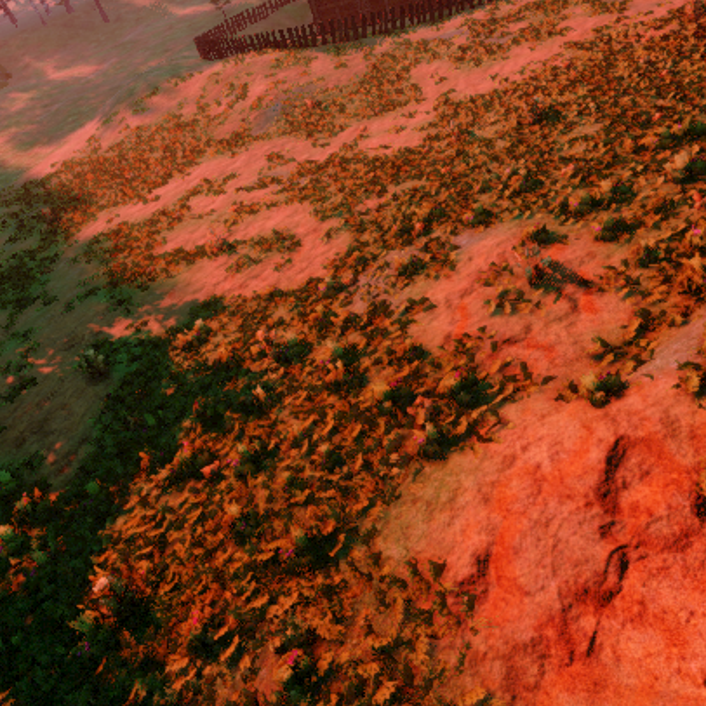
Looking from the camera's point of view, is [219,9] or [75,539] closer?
[75,539]

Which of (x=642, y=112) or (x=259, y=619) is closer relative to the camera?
(x=259, y=619)

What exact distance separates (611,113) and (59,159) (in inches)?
1236

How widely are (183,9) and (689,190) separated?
222ft

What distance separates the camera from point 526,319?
937 cm

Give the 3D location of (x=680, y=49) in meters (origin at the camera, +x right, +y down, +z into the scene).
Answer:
(10.83, -10.07, 17.64)

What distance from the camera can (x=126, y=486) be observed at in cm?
1040

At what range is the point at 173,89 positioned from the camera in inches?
1308

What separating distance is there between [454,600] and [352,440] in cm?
292

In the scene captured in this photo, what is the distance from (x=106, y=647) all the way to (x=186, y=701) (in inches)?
67.2

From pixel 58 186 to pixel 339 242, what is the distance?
21.2 meters

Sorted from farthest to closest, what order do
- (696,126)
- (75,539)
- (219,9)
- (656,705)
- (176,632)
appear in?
1. (219,9)
2. (696,126)
3. (75,539)
4. (176,632)
5. (656,705)

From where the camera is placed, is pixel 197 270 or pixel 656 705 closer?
pixel 656 705

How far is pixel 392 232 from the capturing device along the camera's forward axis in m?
14.4

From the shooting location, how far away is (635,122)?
534 inches

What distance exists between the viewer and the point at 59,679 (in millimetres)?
7565

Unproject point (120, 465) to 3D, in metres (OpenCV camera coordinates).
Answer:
(-4.53, 2.13, 11.05)

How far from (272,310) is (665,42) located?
1699cm

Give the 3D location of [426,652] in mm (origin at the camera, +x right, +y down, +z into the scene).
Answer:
(739, 2974, 5877)

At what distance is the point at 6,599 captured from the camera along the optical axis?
9.16 m

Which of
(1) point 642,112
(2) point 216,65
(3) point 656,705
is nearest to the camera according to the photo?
(3) point 656,705

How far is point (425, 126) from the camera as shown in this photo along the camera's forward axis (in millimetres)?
21711

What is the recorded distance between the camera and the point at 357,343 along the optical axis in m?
10.9
